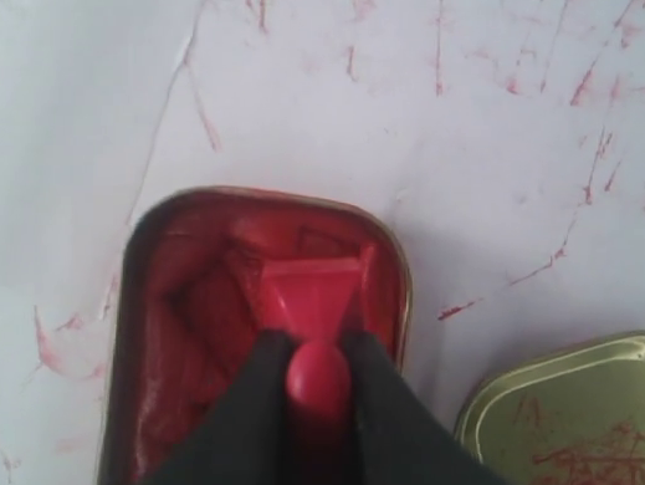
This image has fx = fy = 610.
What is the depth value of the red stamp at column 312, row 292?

11.2 cm

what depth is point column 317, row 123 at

19.5 cm

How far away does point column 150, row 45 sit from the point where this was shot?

19.3 cm

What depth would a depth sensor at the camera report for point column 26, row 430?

19.0 cm

